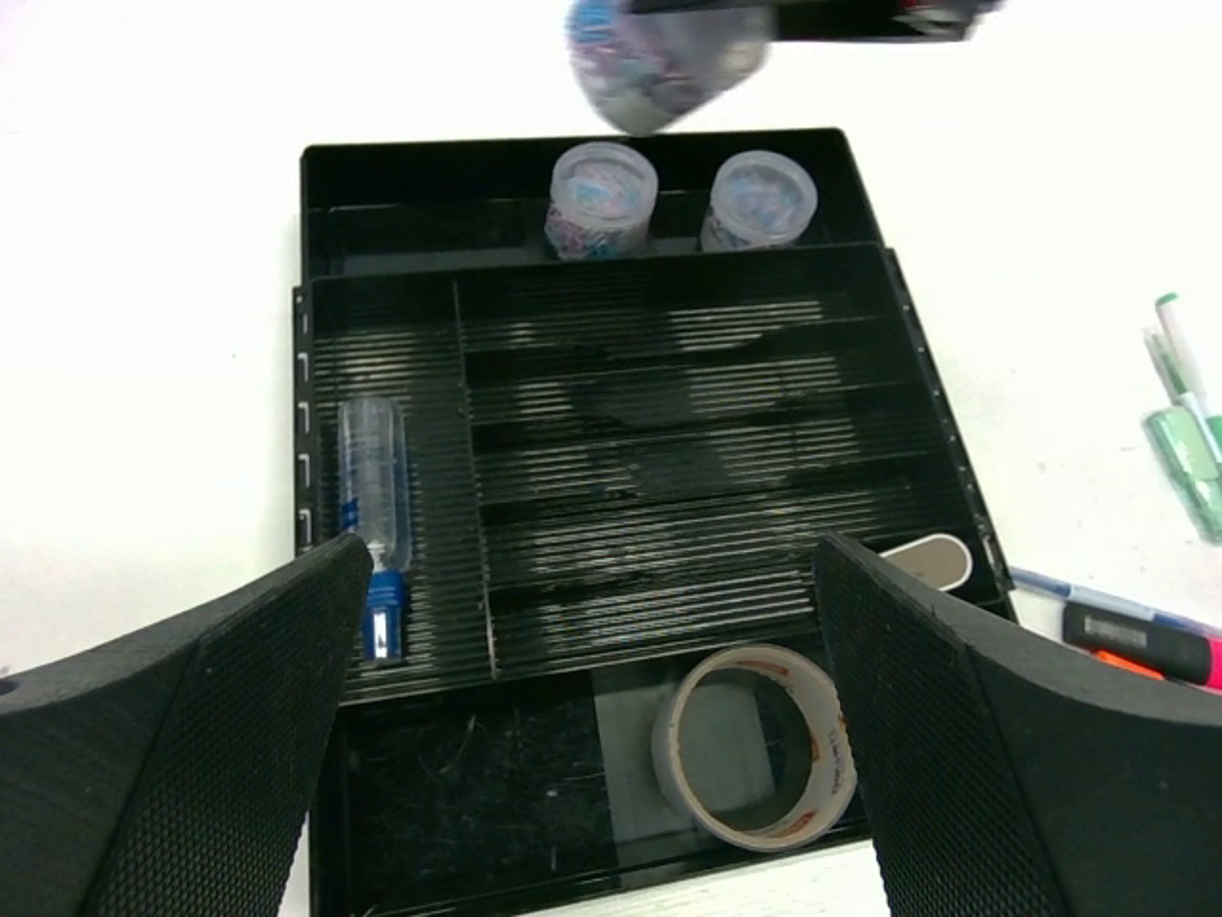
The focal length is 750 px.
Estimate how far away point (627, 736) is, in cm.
35.4
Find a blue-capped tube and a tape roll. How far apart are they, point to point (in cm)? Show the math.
Blue-capped tube: at (375, 501), depth ≈ 35.3 cm
Tape roll: at (755, 746), depth ≈ 35.9 cm
Difference in the image plane ≈ 21.7 cm
Depth difference = 35.9 − 35.3 = 0.6 cm
Distance = √(difference in the image plane² + depth difference²) = √(21.7² + 0.6²) = 21.7 cm
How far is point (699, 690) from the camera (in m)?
0.366
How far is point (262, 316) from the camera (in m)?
0.418
